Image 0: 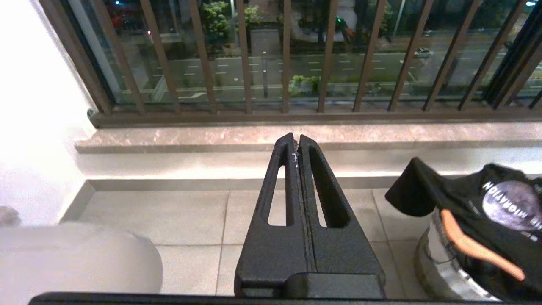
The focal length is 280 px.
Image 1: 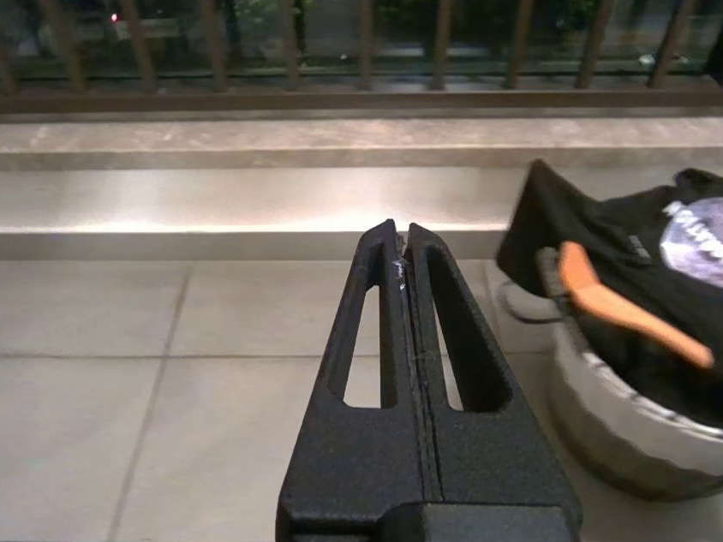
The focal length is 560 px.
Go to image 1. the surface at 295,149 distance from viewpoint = 93.3 centimeters
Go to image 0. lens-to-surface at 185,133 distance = 96.8 centimeters
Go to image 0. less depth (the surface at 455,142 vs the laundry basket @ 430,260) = The laundry basket @ 430,260
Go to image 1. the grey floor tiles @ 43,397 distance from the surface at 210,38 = 64.9 centimeters
